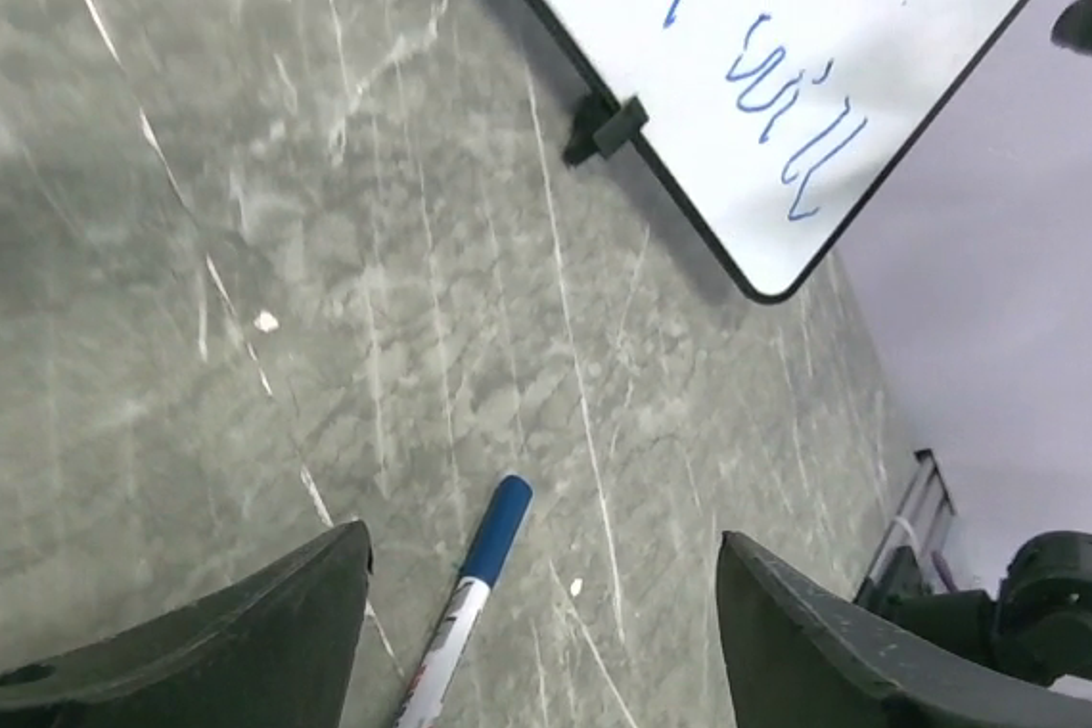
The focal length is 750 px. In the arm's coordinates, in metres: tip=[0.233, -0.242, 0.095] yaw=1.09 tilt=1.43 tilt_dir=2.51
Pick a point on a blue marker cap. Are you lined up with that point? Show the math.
Blue marker cap: at (495, 533)
Spot straight below the gripper: (315, 616)
Offset right in the picture ≈ 0.053 m
Offset up in the picture ≈ 0.038 m
Picture right, in the arm's axes = (cos(yaw), sin(yaw)) = (cos(1.09), sin(1.09)) = (0.462, 0.887)
Picture up, in the arm's axes = (-sin(yaw), cos(yaw)) = (-0.887, 0.462)
Move = offset right × picture right + offset up × picture up = 0.053 × (0.462, 0.887) + 0.038 × (-0.887, 0.462) = (-0.009, 0.065) m
Target = tip + move = (0.233, -0.242) + (-0.009, 0.065) = (0.224, -0.177) m
Length of the move = √((-0.009)² + 0.065²) = 0.066 m
Lined up (within 0.02 m)? 0.066 ≥ 0.02, so no
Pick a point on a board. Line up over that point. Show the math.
Board: at (786, 98)
Spot straight below the gripper: (315, 616)
Offset right in the picture ≈ 0.160 m
Offset up in the picture ≈ 0.291 m
Picture right, in the arm's axes = (cos(yaw), sin(yaw)) = (cos(1.09), sin(1.09)) = (0.462, 0.887)
Picture up, in the arm's axes = (-sin(yaw), cos(yaw)) = (-0.887, 0.462)
Move = offset right × picture right + offset up × picture up = 0.160 × (0.462, 0.887) + 0.291 × (-0.887, 0.462) = (-0.184, 0.276) m
Target = tip + move = (0.233, -0.242) + (-0.184, 0.276) = (0.049, 0.034) m
Length of the move = √((-0.184)² + 0.276²) = 0.332 m
Lined up already (within 0.02 m)? 0.332 ≥ 0.02, so no
